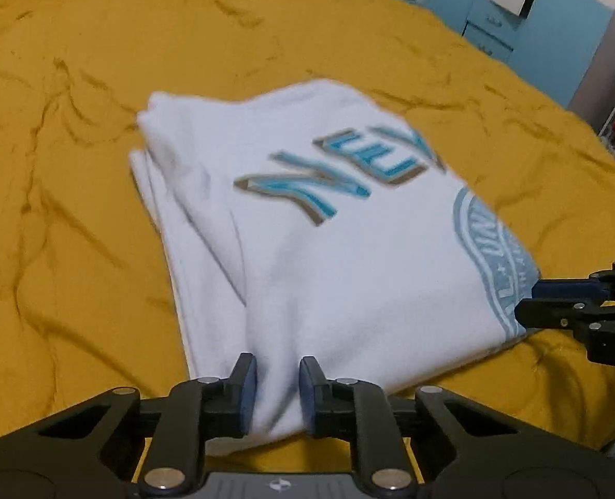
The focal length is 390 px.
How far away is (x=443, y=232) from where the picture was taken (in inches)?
9.29

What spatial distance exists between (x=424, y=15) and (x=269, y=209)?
3.632 ft

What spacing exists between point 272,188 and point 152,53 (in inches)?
15.13

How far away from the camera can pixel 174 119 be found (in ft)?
0.916

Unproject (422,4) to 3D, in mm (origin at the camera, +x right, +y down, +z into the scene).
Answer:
(735, -1517, 1961)

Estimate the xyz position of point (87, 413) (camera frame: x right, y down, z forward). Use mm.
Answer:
(-53, 40, 77)

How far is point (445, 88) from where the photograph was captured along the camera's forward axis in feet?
1.728

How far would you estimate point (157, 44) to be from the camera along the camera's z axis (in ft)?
1.601

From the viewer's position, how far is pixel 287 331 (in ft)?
0.546

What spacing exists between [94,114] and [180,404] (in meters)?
0.357

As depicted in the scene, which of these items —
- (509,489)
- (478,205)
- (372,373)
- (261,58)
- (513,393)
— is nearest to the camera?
(509,489)

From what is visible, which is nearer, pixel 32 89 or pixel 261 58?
pixel 32 89

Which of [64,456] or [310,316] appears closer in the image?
[64,456]

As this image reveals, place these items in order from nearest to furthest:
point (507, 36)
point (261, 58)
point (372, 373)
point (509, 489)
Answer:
point (509, 489) < point (372, 373) < point (261, 58) < point (507, 36)

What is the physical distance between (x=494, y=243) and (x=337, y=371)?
0.150 meters

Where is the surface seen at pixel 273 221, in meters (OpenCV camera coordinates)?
(-0.018, -0.015, 0.210)

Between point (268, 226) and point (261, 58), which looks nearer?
point (268, 226)

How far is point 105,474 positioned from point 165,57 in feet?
1.729

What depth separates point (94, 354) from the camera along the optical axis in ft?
0.520

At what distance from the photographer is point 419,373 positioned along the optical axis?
171 millimetres

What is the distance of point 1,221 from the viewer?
208 mm

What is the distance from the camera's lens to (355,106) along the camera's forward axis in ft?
1.192

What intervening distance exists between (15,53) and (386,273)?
26.33 inches
